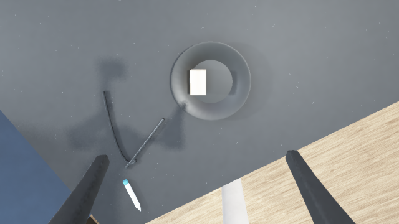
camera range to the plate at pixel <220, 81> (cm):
41.4
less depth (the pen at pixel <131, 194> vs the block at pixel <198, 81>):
block
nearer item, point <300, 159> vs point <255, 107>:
point <300, 159>
